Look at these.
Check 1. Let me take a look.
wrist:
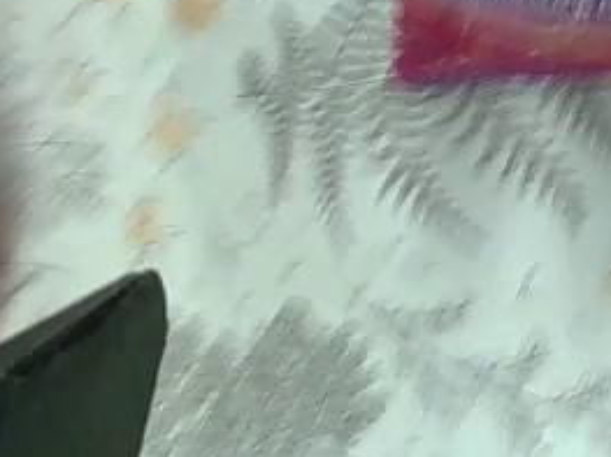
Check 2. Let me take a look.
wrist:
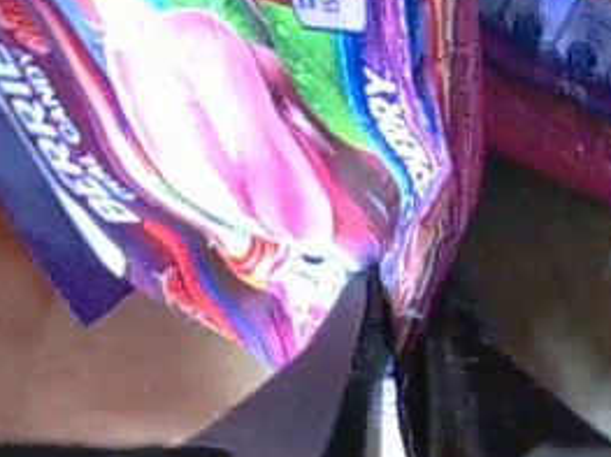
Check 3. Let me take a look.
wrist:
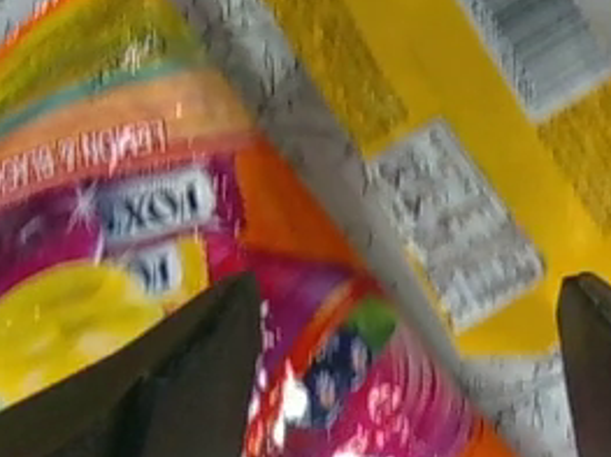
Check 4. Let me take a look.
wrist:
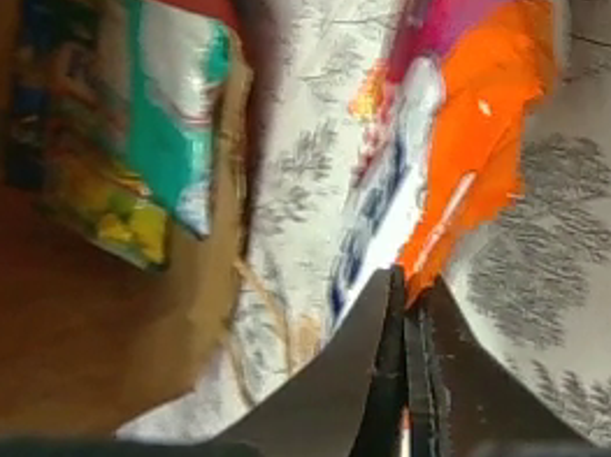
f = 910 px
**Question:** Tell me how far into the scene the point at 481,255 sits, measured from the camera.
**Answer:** 26.7 cm

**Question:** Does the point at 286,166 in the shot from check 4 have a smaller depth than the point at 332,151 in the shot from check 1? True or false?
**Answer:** False

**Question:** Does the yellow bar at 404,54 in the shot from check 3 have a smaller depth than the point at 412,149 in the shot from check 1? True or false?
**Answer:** True

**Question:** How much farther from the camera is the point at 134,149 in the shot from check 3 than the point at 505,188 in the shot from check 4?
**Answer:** 6.2 cm

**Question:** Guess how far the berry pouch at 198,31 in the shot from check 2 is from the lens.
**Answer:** 13.0 cm

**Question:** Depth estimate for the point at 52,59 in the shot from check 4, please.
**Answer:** 64.3 cm

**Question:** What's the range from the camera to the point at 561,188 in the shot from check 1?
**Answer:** 23.6 cm

